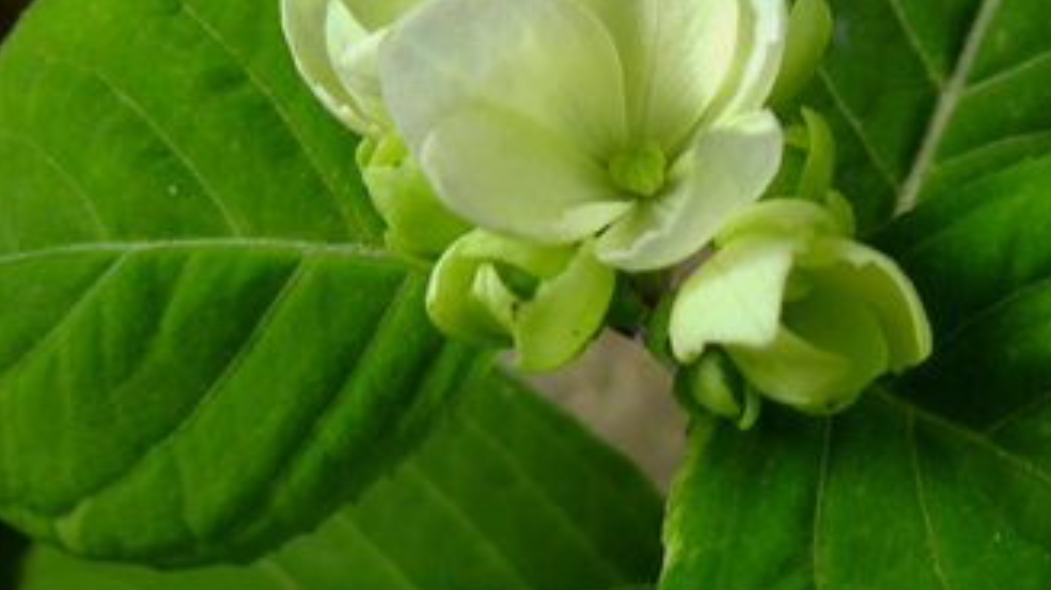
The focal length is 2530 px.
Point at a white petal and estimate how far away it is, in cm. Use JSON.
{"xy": [664, 14], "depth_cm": 24.8}
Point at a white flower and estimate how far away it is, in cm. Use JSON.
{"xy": [591, 81], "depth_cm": 24.6}
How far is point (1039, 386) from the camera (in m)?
0.26
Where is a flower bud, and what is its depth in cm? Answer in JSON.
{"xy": [799, 309], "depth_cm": 24.9}
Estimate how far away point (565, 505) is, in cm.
39.2
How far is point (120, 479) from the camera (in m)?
0.29
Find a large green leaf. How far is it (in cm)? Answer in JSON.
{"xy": [165, 258], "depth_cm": 28.8}
